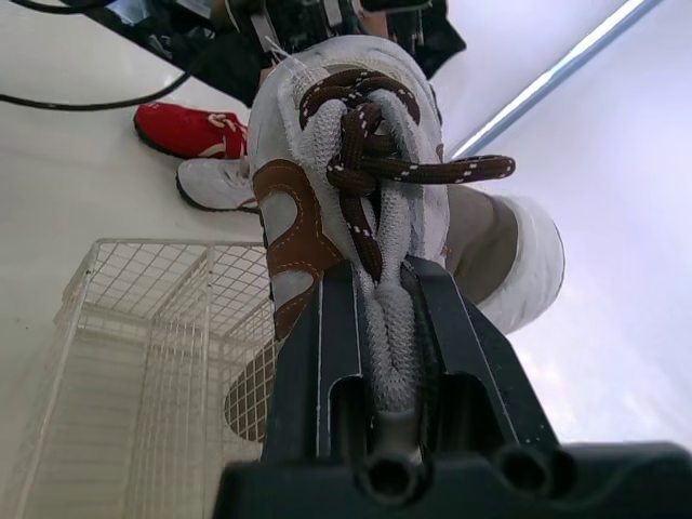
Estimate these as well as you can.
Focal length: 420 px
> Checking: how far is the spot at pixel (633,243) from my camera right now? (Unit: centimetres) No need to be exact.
~83 centimetres.
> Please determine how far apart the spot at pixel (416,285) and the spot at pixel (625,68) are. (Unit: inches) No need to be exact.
~45 inches.
